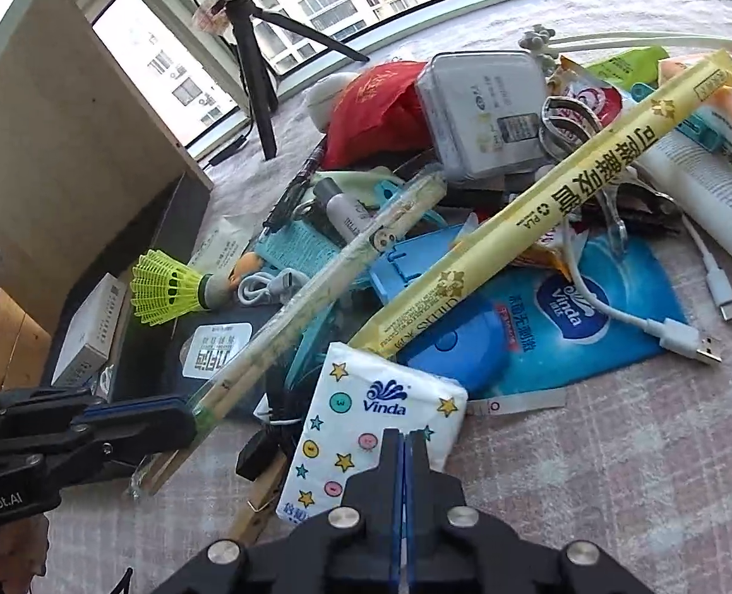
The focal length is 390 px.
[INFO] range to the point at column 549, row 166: 17.5cm
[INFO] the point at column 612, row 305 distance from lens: 13.8cm
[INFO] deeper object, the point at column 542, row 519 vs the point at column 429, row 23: The point at column 429, row 23
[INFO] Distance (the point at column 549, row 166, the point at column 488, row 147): 3.4cm
